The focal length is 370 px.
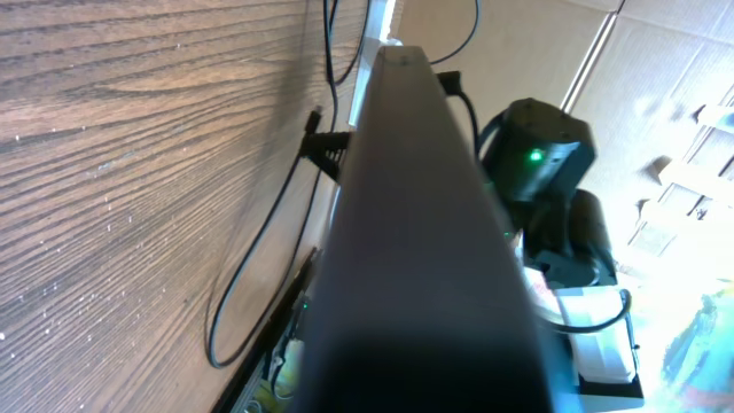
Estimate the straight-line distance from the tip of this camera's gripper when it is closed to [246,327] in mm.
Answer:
388

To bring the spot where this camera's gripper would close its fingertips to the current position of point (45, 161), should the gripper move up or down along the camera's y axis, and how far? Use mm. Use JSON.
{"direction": "up", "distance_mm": 50}

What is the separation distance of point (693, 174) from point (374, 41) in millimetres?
871

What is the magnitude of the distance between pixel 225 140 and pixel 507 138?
205 mm

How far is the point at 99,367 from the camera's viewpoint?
0.647 ft

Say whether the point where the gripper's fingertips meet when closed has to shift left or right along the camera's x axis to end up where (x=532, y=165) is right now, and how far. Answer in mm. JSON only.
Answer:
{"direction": "right", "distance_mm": 126}

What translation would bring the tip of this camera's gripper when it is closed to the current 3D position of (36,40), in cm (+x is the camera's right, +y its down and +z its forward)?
(-10.4, -8.7, 2.2)

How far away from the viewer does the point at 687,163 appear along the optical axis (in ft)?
2.921

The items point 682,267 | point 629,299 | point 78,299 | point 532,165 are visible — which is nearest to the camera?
point 78,299

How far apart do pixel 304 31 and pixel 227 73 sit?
0.410 ft

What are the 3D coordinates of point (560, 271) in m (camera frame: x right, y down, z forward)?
(0.164, 0.054, 0.316)

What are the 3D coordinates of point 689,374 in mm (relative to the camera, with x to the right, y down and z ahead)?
(1017, 528, 1166)

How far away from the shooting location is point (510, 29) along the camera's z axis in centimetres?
84.0

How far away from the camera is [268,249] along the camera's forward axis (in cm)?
42.8

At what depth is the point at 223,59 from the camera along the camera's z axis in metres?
0.219

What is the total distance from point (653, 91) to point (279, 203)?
89.9 centimetres

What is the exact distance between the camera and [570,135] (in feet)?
0.895

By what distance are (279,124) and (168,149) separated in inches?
5.95

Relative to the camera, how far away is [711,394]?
3.892 ft

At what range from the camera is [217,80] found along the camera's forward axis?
22.1 cm

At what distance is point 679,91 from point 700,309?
0.650 metres

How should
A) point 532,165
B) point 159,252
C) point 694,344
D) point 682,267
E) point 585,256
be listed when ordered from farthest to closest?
point 694,344 > point 682,267 > point 585,256 > point 532,165 > point 159,252

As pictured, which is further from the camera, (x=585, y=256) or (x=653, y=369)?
(x=653, y=369)

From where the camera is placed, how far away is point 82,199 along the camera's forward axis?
0.153 metres

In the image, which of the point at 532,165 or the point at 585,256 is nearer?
the point at 532,165

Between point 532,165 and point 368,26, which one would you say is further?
point 368,26

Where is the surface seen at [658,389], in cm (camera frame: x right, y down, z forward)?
(96.0, 60.0, 121.6)
